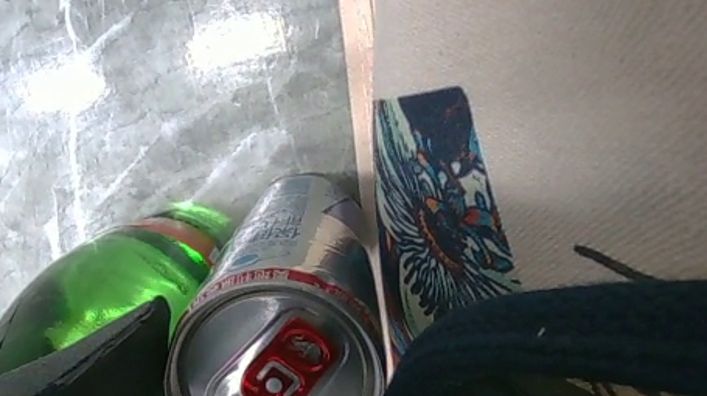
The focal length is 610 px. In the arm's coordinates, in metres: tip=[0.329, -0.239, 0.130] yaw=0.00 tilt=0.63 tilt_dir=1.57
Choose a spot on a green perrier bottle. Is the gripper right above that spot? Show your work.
Green perrier bottle: pixel (160, 255)
Where the gripper would land: (298, 315)
Offset right in the picture ~ -0.051 m
Offset up in the picture ~ -0.003 m
Picture right, in the arm's axes = (cos(yaw), sin(yaw)) = (cos(0.00), sin(0.00)) = (1.000, 0.000)
Picture up, in the arm's axes = (-sin(yaw), cos(yaw)) = (0.000, 1.000)
Move = offset right * picture right + offset up * picture up = -0.051 * (1.000, 0.000) + (-0.003) * (0.000, 1.000) = (-0.051, -0.003) m
New position = tip + move = (0.329, -0.239) + (-0.051, -0.003) = (0.278, -0.242) m
Length of the move = sqrt((-0.051)**2 + (-0.003)**2) = 0.051 m
Lined up (within 0.02 m)? 0.051 >= 0.02, so no
